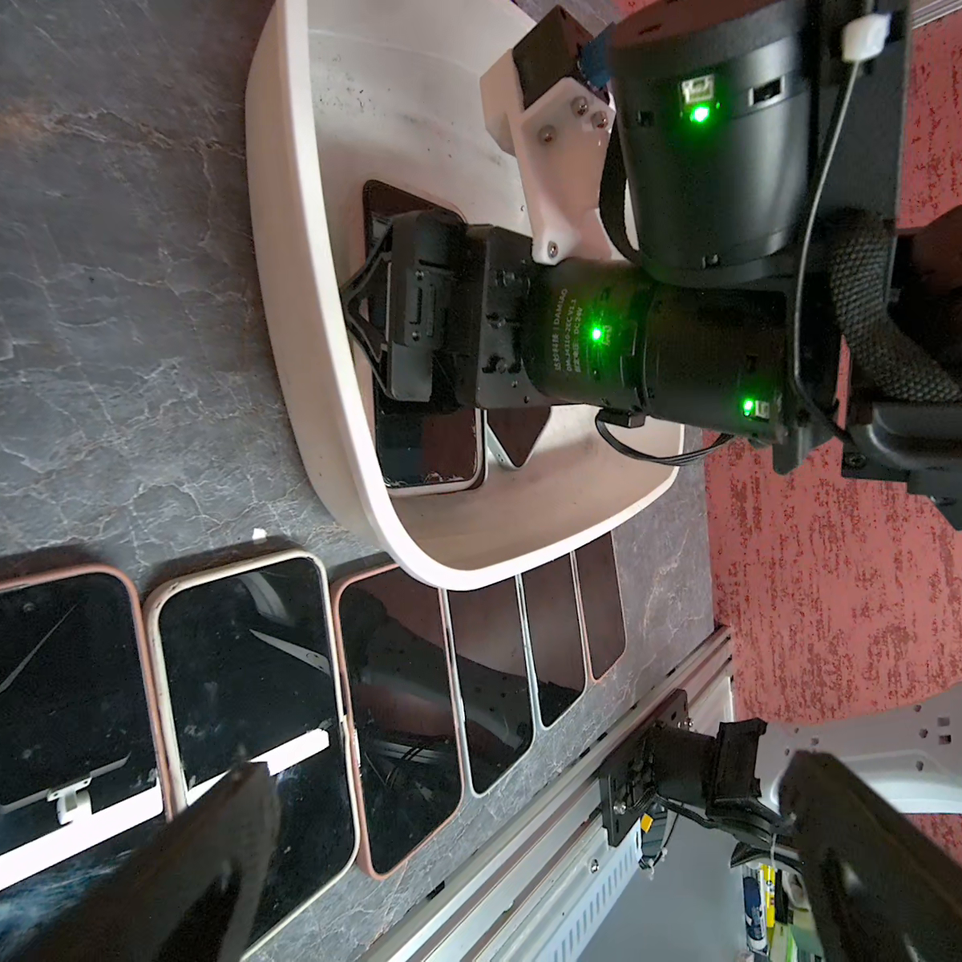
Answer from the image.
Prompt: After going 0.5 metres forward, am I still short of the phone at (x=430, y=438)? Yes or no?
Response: No

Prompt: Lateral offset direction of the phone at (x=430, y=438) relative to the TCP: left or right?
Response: Left

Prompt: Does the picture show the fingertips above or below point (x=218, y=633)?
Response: Below

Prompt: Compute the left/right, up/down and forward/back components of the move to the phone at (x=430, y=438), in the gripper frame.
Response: 0.060 metres left, 0.036 metres down, 0.229 metres forward

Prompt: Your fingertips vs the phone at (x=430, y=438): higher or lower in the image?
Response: Lower

